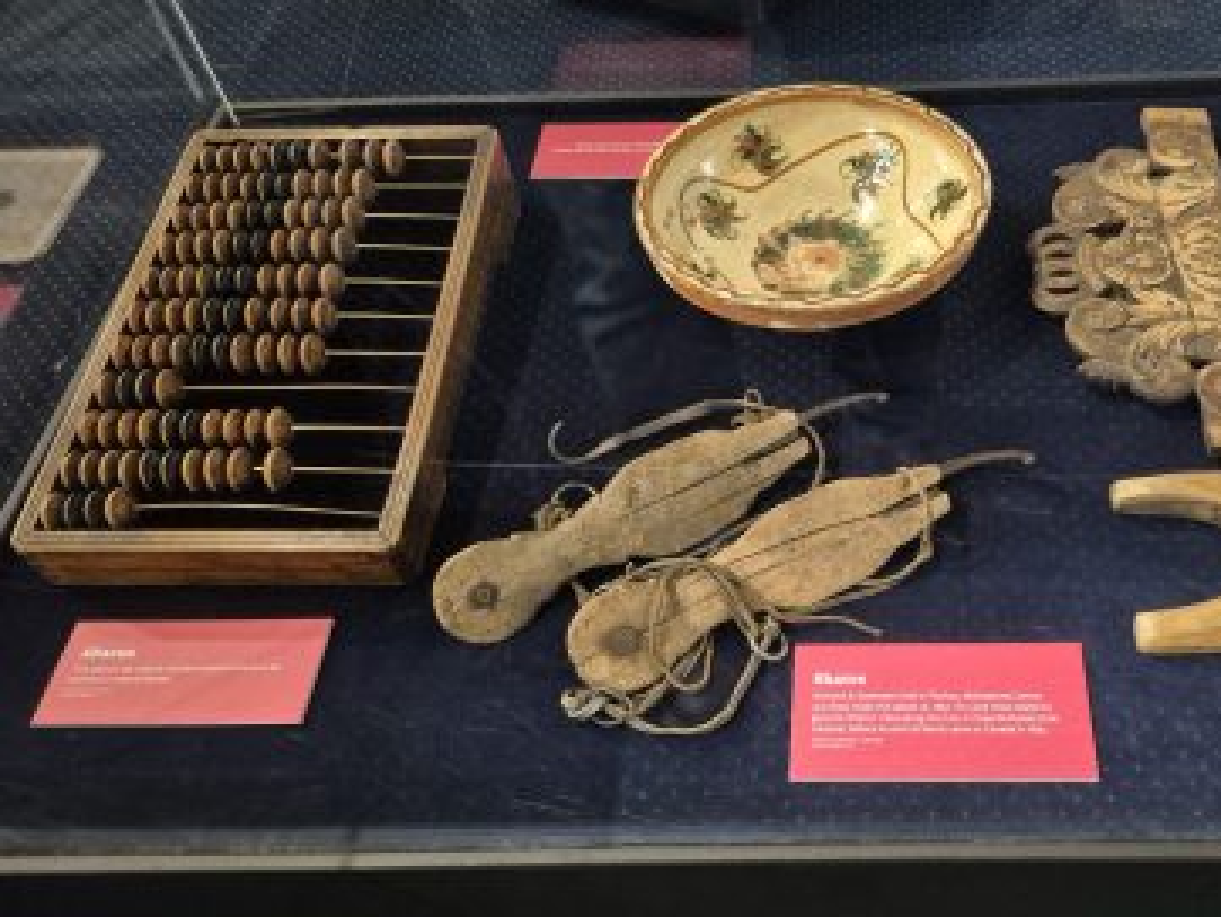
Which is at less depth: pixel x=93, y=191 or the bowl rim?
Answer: bowl rim
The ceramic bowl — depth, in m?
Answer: 1.50
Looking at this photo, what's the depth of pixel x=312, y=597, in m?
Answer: 1.32
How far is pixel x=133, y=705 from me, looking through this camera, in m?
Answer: 1.28
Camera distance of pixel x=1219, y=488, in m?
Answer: 1.32
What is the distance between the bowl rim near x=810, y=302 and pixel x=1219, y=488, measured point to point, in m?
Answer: 0.32
